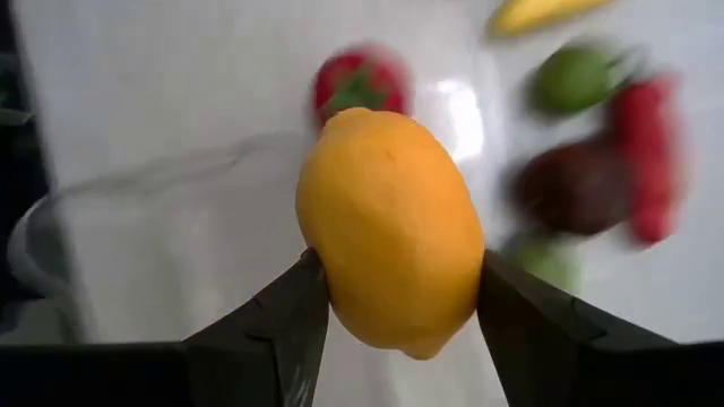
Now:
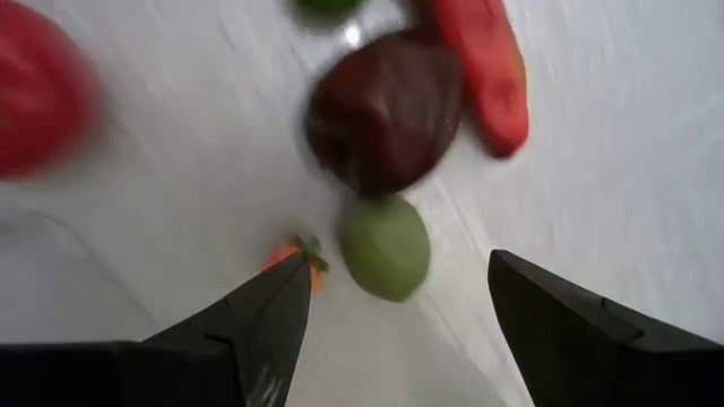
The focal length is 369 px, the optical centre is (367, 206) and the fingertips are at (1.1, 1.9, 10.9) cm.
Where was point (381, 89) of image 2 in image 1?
[581, 186]
